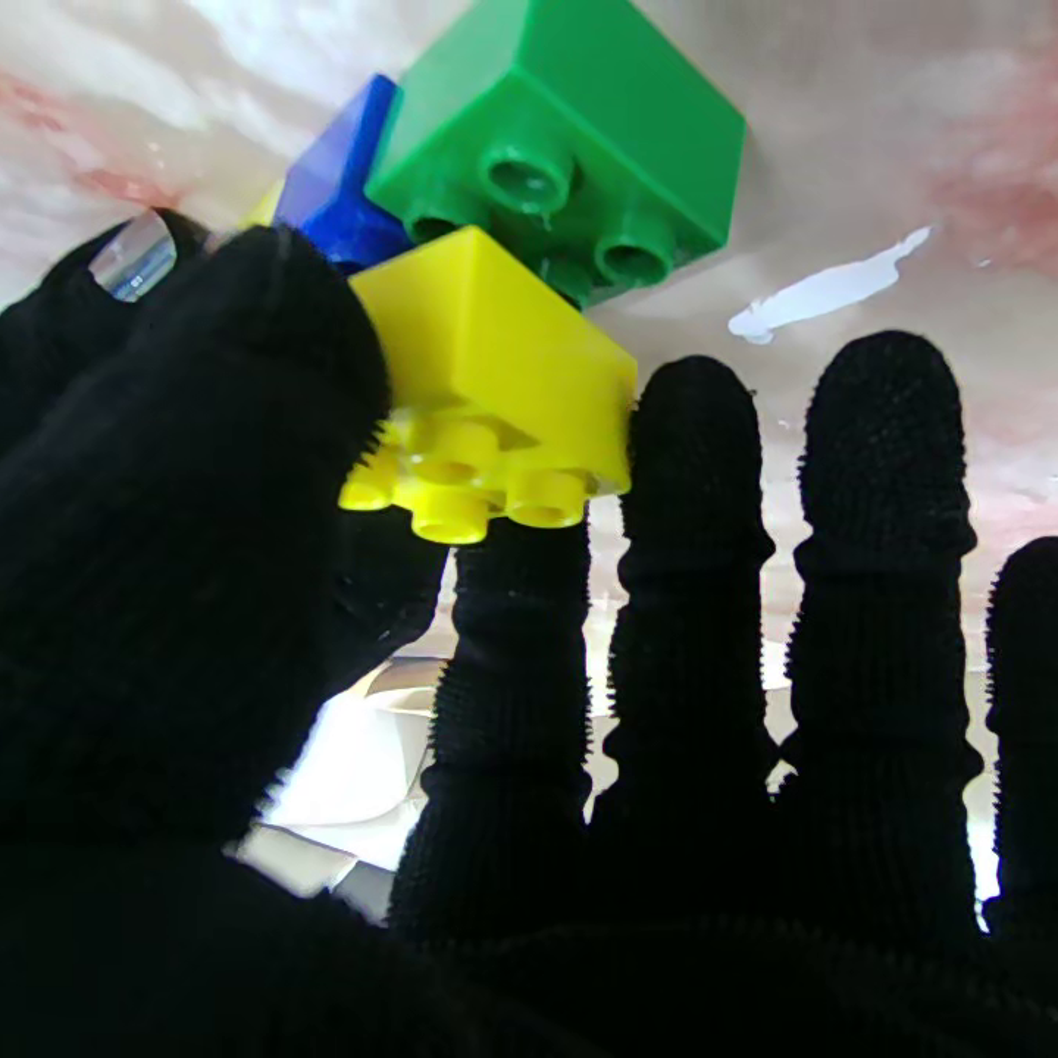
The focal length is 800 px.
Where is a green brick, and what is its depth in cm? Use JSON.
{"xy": [562, 141], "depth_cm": 8.5}
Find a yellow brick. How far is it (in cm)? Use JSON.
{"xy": [510, 376], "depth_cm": 9.6}
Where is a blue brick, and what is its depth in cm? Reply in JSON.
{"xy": [360, 237], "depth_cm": 10.3}
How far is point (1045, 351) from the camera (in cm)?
14.9
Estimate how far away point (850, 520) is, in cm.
10.6
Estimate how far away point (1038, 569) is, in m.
0.122
